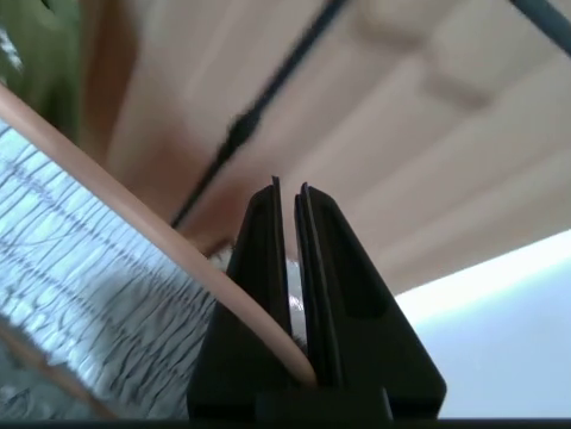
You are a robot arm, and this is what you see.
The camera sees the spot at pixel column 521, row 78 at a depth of 64 centimeters.
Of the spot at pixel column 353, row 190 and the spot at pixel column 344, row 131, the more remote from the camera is the spot at pixel column 353, row 190.
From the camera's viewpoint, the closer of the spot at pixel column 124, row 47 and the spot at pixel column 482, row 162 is the spot at pixel column 124, row 47.
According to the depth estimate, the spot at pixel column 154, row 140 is 83 centimeters from the camera.
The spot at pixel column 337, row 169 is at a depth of 85 centimeters.
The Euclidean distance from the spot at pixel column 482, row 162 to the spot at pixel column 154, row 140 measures 68 centimeters.
